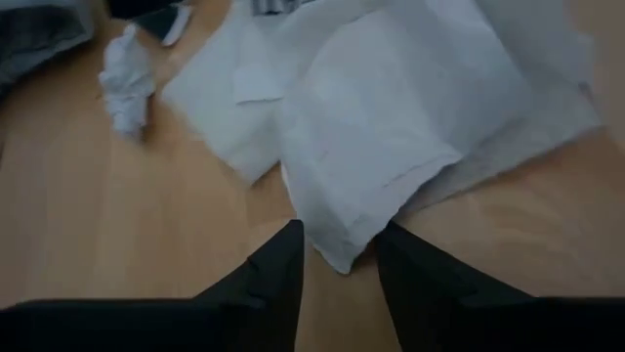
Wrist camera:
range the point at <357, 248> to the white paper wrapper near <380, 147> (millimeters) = 36
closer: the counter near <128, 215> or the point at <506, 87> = point at <506, 87>
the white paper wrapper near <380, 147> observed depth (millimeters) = 110
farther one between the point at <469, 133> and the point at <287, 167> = point at <287, 167>
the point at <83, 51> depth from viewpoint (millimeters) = 234
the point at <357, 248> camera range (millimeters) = 106
